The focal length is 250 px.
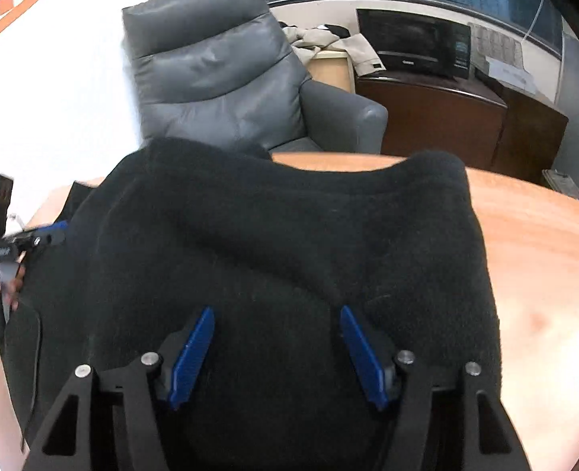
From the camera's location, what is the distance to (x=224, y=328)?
12.3 centimetres

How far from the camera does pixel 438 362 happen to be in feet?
0.30

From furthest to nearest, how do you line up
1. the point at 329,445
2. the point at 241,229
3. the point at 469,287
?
the point at 241,229, the point at 469,287, the point at 329,445

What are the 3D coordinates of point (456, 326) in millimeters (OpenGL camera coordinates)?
(89, -47, -101)

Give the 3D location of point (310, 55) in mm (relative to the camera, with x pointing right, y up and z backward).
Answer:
(91, 683, -743)

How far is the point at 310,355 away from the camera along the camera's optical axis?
11.4 cm

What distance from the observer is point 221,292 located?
0.458 ft

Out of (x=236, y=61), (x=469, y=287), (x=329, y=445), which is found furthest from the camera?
(x=236, y=61)

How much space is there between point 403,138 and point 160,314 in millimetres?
1123

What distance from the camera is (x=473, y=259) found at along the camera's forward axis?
118 millimetres

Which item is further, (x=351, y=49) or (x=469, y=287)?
(x=351, y=49)

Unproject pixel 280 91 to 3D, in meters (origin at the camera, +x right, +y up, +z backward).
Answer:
(-0.026, 0.487, -0.725)

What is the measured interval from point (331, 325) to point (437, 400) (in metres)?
0.07

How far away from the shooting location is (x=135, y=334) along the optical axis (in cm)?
11.7

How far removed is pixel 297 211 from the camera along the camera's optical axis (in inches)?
6.68

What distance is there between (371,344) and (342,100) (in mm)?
664

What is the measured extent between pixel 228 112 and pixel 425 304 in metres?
0.80

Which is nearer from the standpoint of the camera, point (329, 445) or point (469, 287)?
point (329, 445)

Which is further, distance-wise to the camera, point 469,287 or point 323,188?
point 323,188

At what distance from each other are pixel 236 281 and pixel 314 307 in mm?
50

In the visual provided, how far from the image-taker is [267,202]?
17.6 centimetres

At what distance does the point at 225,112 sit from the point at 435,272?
0.79 meters

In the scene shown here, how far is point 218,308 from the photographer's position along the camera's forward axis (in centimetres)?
13.2
